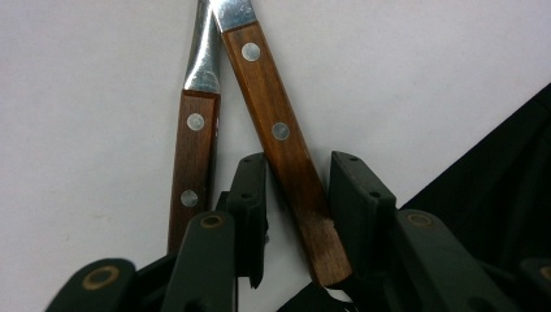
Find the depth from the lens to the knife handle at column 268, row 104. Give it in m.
Approximately 0.086 metres

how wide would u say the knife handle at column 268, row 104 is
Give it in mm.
Approximately 13 millimetres

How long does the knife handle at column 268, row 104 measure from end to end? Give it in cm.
Approximately 8.6 centimetres

